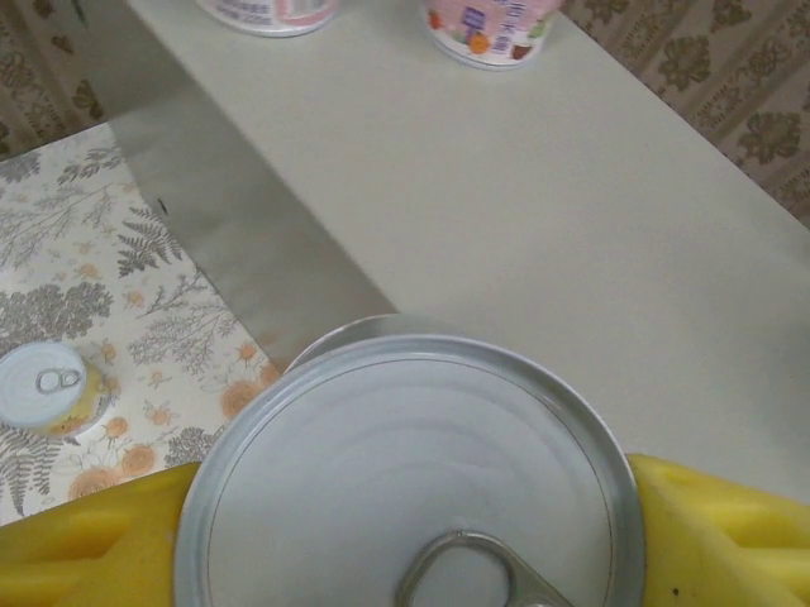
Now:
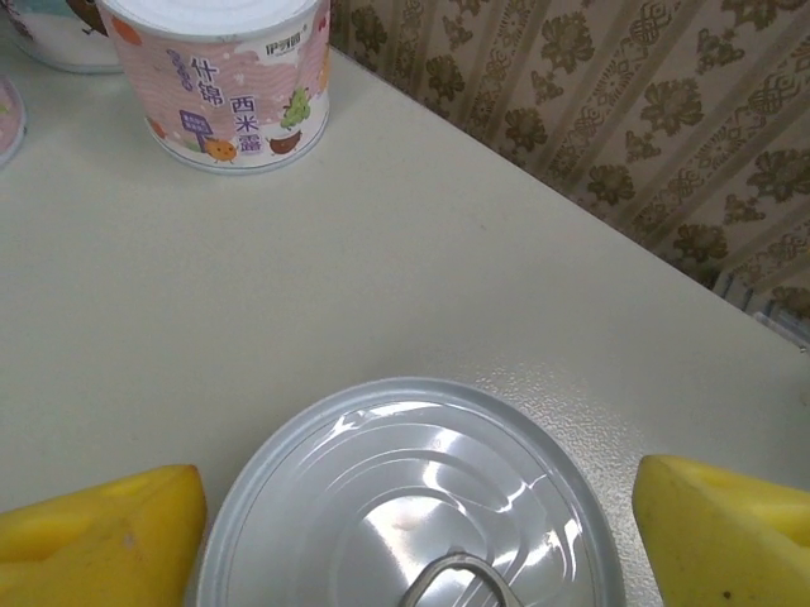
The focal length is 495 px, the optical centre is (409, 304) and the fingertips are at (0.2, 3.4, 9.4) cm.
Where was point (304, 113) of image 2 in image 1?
[541, 31]
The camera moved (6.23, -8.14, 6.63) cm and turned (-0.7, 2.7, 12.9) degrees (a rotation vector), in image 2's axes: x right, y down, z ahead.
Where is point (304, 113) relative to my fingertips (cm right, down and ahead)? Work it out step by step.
In image 1: (541, 31)
Lens distortion: small
Without the rotation = (541, 31) rotated by (0.7, -2.7, -12.9) degrees = (453, 5)
Disparity in x = 453 - 304 = 149 px
Pixels from centre = 453 - 409 = 44 px
Depth = (focal length × move right - pixels from centre × move ahead) / disparity = (495 × 6.23 - 44 × 6.63) / 149 = (3083.85 - 291.72) / 149 = 2792.13 / 149 = 18.7 cm
Right of the camera = (x - centre x) × depth / focal length = (304 - 409) × 18.7 / 495 = -4.0 cm
Down from the camera = (y - centre y) × depth / focal length = (113 - 304) × 18.7 / 495 = -7.2 cm
From the fingertips = (right, down, depth) - fingertips = (-4.0, -7.2, 18.7) - (0.2, 3.4, 9.4) = (-4.2, -10.6, 9.3) cm
Is that point where the fingertips would close? no
